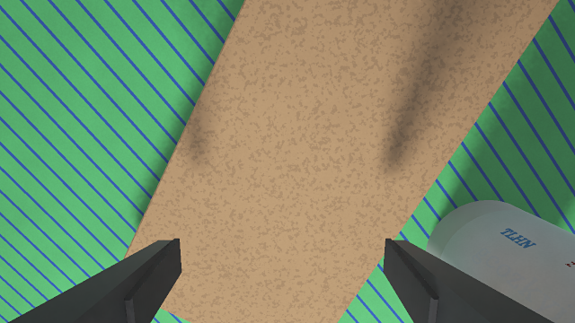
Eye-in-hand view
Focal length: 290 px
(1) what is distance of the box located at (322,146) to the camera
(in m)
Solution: It's 0.121 m away.
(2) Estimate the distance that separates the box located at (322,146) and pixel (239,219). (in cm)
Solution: roughly 4.9 cm
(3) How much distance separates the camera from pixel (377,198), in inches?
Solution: Its depth is about 4.9 in.
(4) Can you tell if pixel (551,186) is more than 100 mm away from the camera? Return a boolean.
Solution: true
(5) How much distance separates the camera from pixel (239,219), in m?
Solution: I'd say 0.129 m.
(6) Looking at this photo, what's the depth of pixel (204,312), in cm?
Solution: 13.9 cm, roughly.
